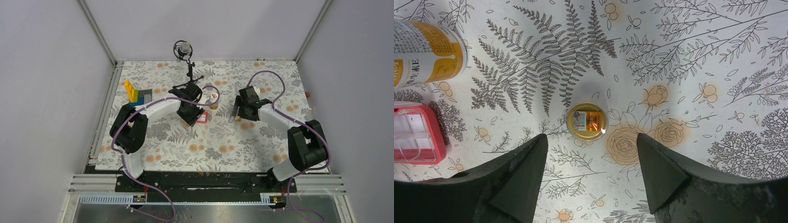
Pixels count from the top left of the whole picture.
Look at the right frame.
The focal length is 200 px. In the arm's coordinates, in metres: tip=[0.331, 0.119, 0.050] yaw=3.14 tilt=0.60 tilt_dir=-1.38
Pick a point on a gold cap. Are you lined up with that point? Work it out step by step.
Gold cap: pixel (587, 121)
Spot straight below the gripper: (597, 124)
Gap right in the picture ≈ -0.008 m
Gap up in the picture ≈ 0.002 m
Picture right, in the arm's axes = (cos(yaw), sin(yaw)) = (cos(3.14), sin(3.14)) = (-1.000, 0.002)
Picture up, in the arm's axes = (-sin(yaw), cos(yaw)) = (-0.002, -1.000)
Move = gap right · picture right + gap up · picture up = -0.008 · (-1.000, 0.002) + 0.002 · (-0.002, -1.000) = (0.008, -0.002) m
New position = tip + move = (0.331, 0.119) + (0.008, -0.002) = (0.339, 0.117) m
Distance to move = √(0.008² + (-0.002)²) = 0.008 m
Lined up (within 0.02 m)? 0.008 < 0.02, so yes
